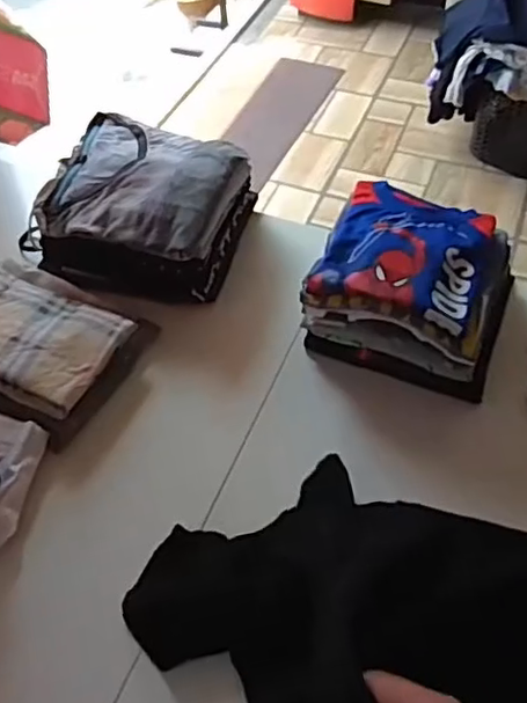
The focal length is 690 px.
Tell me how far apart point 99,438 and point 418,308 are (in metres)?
0.401

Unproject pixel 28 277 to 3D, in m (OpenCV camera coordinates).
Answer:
(-0.319, -0.105, 0.913)

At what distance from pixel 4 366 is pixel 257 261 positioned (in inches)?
15.08

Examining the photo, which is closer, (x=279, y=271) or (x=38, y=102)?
(x=279, y=271)

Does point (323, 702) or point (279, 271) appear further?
point (279, 271)

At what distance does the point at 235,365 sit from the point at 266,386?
5.1 cm

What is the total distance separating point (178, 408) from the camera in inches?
34.11

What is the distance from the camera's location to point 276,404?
87.4 centimetres

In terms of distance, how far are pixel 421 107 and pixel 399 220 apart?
5.757ft

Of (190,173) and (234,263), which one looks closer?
(190,173)

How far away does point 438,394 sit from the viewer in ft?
2.778

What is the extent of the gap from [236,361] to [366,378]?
0.548ft

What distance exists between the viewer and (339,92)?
247.5cm

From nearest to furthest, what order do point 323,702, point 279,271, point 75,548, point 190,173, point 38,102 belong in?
point 323,702, point 75,548, point 190,173, point 279,271, point 38,102

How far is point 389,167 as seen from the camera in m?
2.290

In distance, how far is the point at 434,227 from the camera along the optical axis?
837 millimetres

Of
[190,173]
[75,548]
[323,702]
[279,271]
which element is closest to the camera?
[323,702]

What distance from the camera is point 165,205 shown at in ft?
2.848

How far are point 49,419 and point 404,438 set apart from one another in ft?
1.391

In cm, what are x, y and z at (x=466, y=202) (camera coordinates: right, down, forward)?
(66.1, -50.1, 224.9)

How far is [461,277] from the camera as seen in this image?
31.53 inches

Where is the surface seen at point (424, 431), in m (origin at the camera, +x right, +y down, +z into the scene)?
(0.192, 0.090, 0.849)

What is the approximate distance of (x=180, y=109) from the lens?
2540 mm
